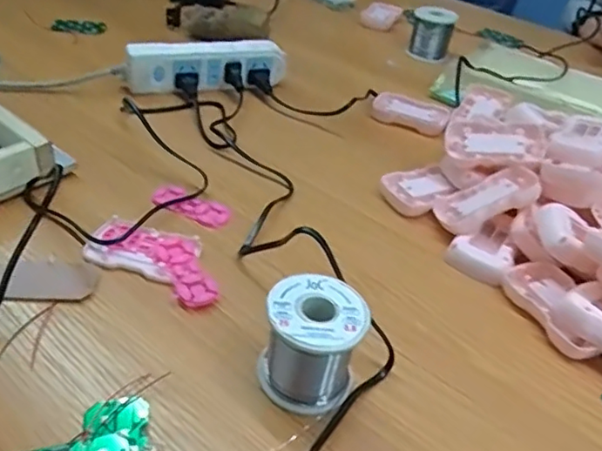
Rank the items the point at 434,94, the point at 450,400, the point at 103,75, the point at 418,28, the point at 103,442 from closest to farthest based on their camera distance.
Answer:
the point at 103,442 < the point at 450,400 < the point at 103,75 < the point at 434,94 < the point at 418,28

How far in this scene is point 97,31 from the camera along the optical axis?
863 mm

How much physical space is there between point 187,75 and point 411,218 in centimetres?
33.2

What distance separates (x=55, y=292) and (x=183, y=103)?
1.071 ft

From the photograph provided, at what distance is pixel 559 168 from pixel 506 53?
0.357 metres

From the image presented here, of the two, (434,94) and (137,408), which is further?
(434,94)

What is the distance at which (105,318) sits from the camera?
0.412 meters

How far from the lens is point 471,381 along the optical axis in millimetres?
413

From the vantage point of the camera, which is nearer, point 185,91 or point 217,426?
point 217,426

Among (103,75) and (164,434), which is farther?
(103,75)

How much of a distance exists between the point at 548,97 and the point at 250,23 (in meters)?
0.412

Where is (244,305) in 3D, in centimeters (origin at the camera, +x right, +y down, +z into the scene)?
(-4.4, 6.2, 44.9)

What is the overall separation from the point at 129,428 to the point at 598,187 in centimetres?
43.0

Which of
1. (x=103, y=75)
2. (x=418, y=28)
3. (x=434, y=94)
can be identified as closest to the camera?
(x=103, y=75)

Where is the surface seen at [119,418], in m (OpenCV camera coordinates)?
(-0.108, 0.115, 0.343)

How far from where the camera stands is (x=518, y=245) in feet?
1.662

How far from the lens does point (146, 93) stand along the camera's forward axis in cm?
68.8

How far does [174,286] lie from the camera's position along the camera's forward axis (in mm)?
438

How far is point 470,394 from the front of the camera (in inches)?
15.99

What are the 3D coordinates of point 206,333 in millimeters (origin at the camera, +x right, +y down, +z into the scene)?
(-68, 79, 419)

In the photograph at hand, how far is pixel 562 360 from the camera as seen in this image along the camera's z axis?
0.436 m

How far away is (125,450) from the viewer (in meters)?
0.327

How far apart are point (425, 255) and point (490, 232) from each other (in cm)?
7.1
